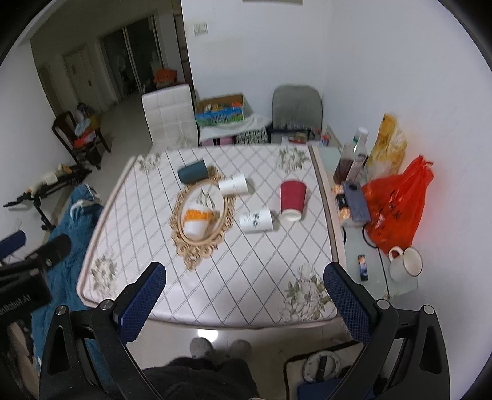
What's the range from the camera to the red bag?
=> around 43.3cm
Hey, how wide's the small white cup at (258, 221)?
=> around 5.9cm
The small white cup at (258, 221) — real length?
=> around 9.4cm
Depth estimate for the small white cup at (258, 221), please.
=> around 53.6cm
